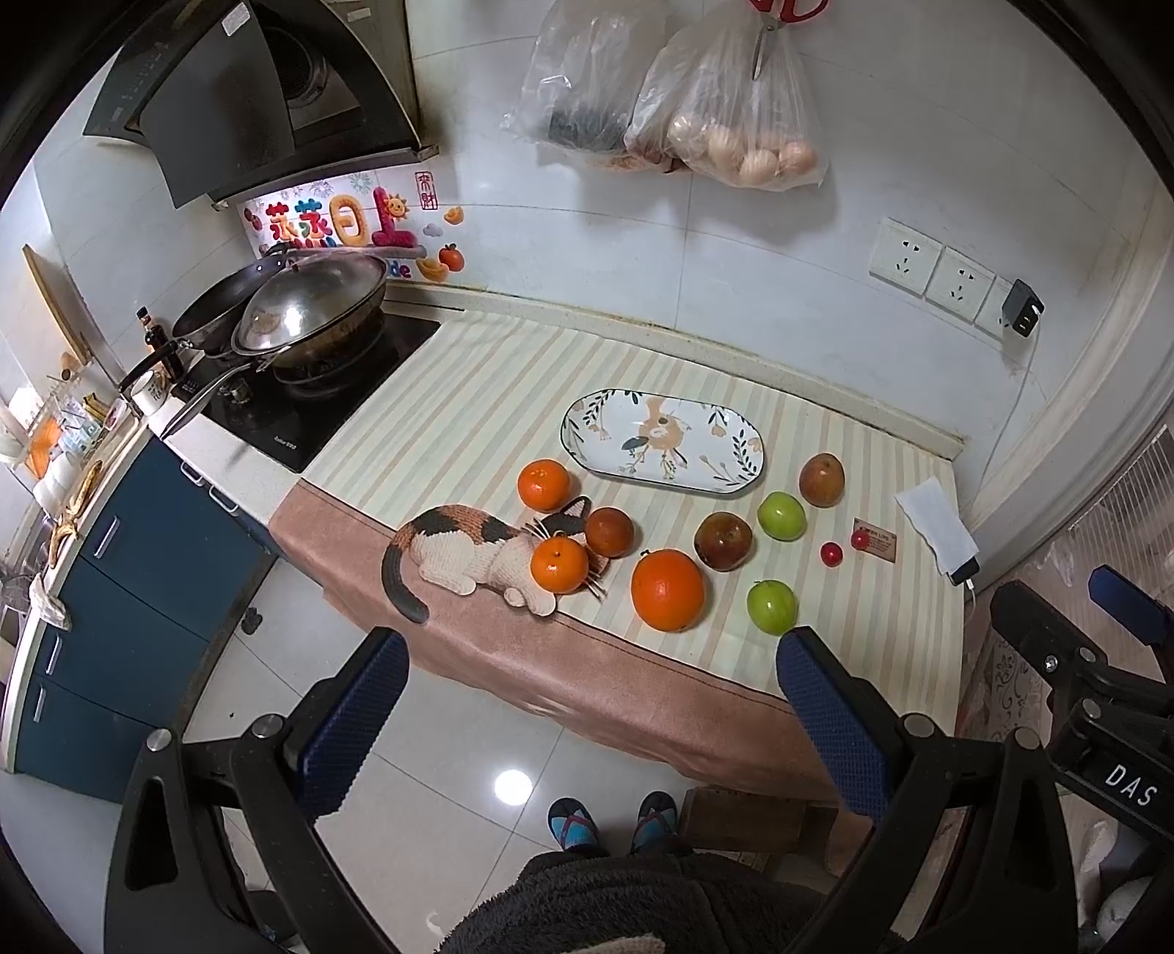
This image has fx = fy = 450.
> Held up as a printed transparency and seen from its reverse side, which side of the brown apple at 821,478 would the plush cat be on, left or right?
Right.
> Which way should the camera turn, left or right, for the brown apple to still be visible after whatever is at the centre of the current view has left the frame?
Right.
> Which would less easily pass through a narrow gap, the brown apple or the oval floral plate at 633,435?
The oval floral plate.
